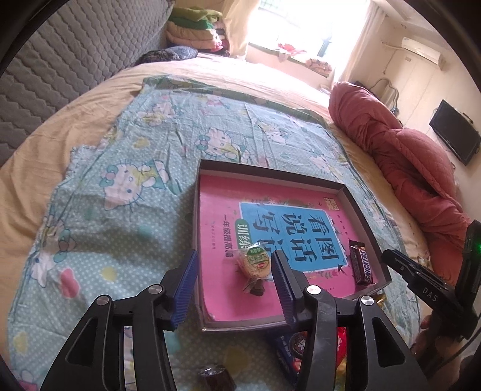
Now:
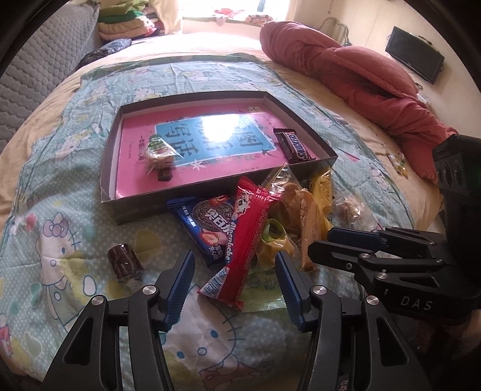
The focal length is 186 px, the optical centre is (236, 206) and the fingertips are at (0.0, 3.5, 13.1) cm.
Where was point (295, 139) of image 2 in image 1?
[365, 259]
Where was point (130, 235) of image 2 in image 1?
[220, 350]
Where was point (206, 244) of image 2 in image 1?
[295, 370]
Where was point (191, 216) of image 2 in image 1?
[288, 347]
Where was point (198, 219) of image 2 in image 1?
[293, 349]
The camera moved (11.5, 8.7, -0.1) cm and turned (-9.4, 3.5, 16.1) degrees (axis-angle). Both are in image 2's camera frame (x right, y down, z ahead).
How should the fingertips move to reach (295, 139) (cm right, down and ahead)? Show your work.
Match in image 1: (365, 259)
Lens distortion: too large to triangulate
Estimated depth ≈ 25.9 cm
Right of the camera ≈ 8.9 cm
Down from the camera ≈ -10.1 cm
From the fingertips = (right, down, depth) - fingertips = (8.9, -10.1, 25.9) - (0.0, 3.5, 13.1) = (8.9, -13.6, 12.8) cm
Between the fingers? no
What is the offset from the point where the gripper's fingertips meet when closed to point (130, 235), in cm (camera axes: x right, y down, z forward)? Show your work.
Match in image 1: (220, 350)
Lens distortion: too large to triangulate
Estimated depth ≈ 15.9 cm
Right of the camera ≈ -10.4 cm
Down from the camera ≈ 2.8 cm
From the fingertips = (right, down, depth) - fingertips = (-10.4, 2.8, 15.9) - (0.0, 3.5, 13.1) = (-10.4, -0.7, 2.8) cm
Between the fingers? no
